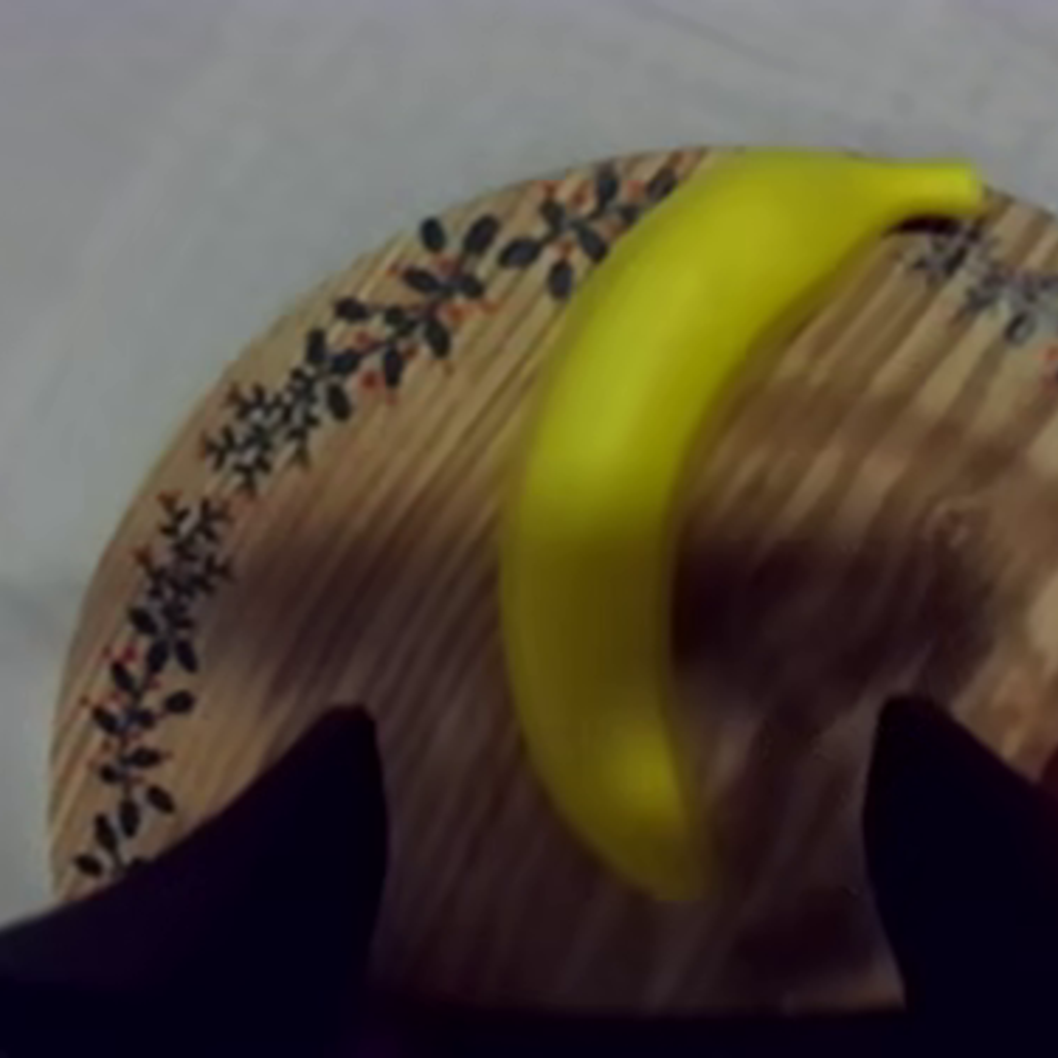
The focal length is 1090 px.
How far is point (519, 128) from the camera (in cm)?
23.9
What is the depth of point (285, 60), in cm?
24.9
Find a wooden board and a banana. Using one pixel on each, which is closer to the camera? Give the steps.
Wooden board: at (907, 479), depth ≈ 21.7 cm
Banana: at (637, 423), depth ≈ 19.6 cm
Comparison: 19.6 < 21.7
Closer to the camera: banana
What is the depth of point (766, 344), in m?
0.206
